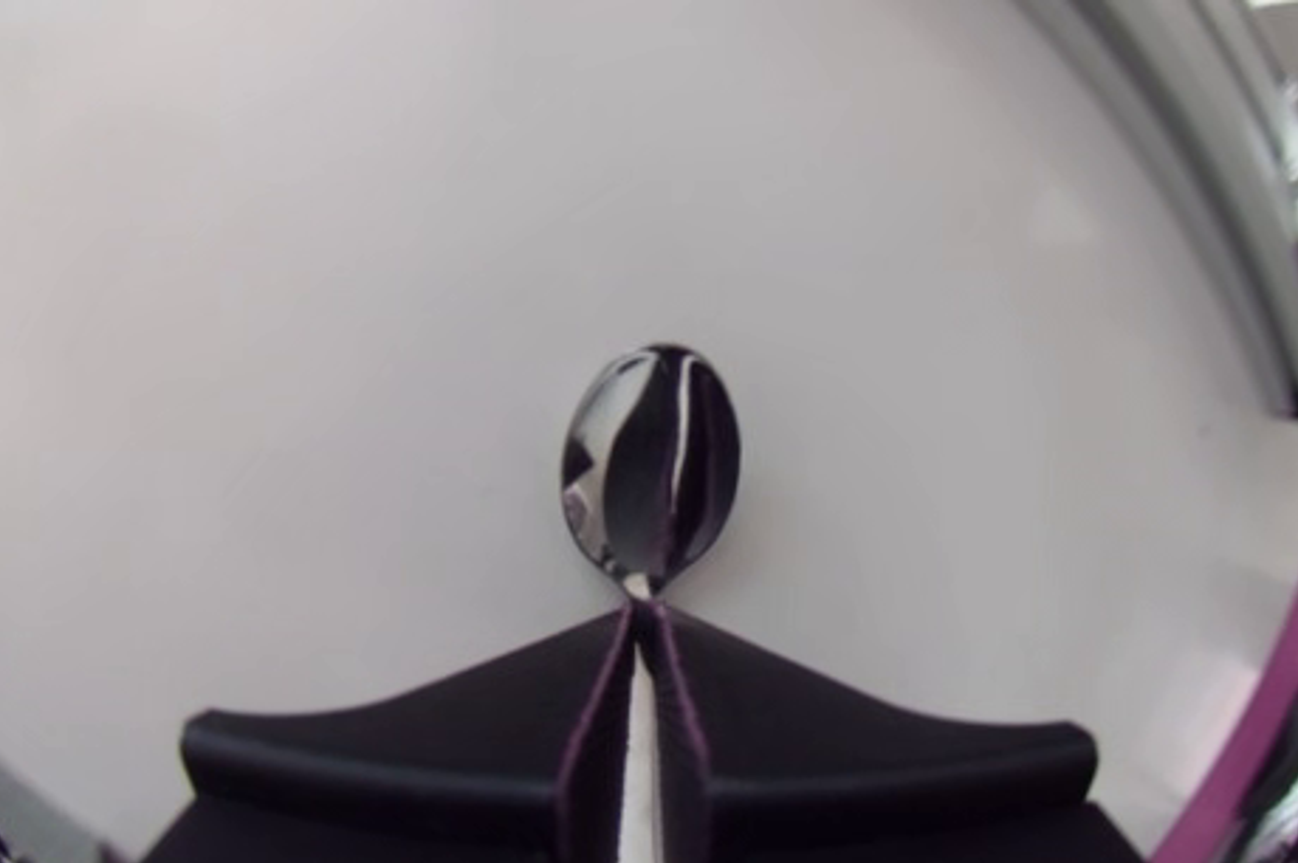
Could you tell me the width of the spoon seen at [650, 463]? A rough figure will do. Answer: 3 centimetres
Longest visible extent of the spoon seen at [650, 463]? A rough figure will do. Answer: 4 centimetres
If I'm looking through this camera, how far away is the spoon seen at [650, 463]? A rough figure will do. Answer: 10 centimetres
